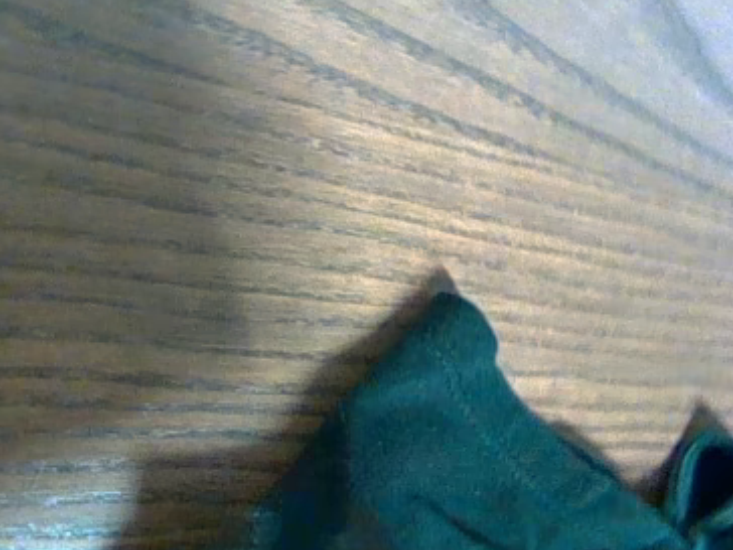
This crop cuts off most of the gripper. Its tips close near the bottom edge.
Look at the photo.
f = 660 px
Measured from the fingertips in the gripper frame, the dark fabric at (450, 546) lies 0.036 meters right, 0.038 meters down and 0.035 meters forward.
